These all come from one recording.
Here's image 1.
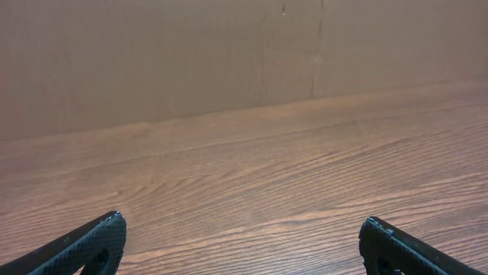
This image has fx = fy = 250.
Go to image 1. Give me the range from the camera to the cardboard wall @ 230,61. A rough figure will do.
0.57 m
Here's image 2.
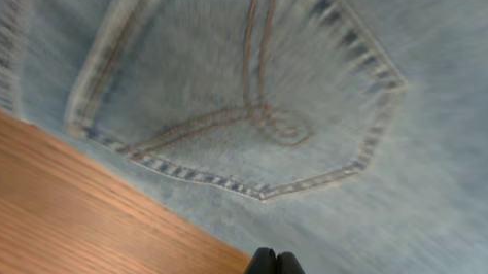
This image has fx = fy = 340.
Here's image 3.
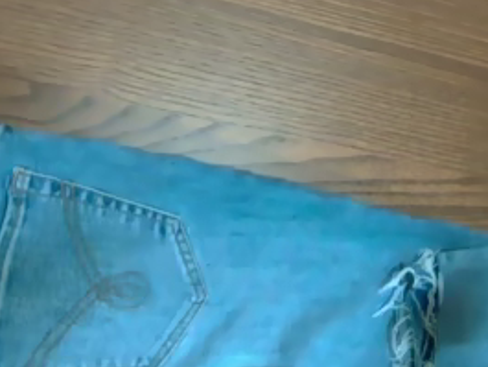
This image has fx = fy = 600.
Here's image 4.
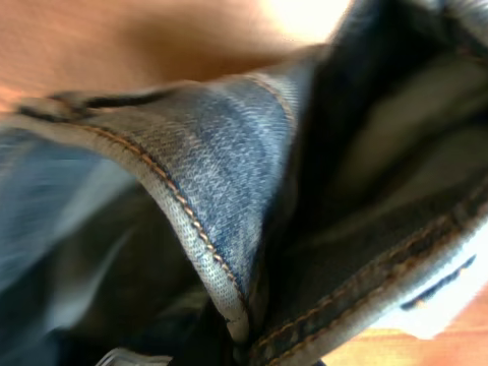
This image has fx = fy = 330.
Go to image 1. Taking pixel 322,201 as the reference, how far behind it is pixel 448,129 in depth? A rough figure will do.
0.16 m
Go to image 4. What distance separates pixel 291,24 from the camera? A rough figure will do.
0.24 m
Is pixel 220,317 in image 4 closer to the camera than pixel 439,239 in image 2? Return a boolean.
true
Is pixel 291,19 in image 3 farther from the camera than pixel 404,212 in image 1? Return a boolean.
true
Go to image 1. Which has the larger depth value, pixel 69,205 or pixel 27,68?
pixel 27,68
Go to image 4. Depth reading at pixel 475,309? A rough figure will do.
0.41 m
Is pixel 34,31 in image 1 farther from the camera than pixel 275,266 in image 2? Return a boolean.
true
